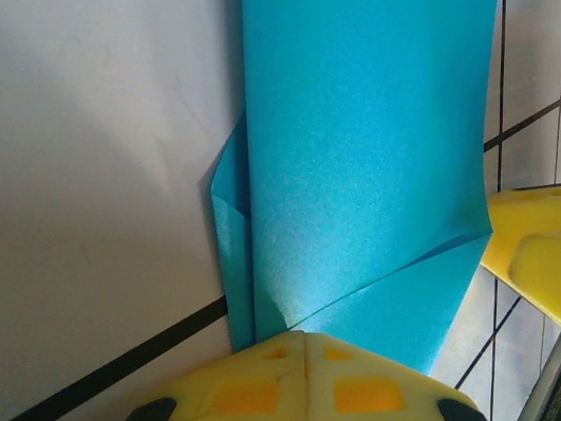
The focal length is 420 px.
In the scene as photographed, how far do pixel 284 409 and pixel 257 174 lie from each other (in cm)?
4.1

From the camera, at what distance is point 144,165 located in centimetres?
6.6

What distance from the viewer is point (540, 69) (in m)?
0.202

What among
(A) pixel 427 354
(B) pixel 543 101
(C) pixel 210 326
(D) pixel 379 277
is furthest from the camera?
(B) pixel 543 101

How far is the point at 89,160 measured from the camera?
6.0 cm

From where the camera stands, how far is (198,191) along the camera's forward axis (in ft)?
0.241

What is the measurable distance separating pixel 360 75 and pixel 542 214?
0.323ft

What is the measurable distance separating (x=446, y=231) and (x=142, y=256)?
102 mm

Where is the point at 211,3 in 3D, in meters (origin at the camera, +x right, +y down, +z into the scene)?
(-0.012, -0.035, 0.070)

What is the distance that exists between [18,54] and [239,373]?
58mm

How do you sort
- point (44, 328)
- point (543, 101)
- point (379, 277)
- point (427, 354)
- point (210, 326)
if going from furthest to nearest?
point (543, 101) > point (427, 354) > point (379, 277) > point (210, 326) > point (44, 328)

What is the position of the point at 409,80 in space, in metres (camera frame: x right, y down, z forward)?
(0.034, -0.034, 0.107)

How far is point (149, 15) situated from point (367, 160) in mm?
59

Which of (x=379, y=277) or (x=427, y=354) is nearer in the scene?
(x=379, y=277)

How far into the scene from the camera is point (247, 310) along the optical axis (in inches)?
3.34

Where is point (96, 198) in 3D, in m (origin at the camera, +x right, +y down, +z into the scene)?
(-0.027, -0.002, 0.062)

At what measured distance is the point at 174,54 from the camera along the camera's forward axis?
66mm

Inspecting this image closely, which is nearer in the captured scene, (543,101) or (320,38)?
(320,38)

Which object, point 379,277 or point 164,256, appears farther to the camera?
point 379,277

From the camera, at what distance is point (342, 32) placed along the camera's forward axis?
3.48 inches

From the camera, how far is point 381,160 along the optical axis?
105 mm

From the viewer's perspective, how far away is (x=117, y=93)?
2.41 inches
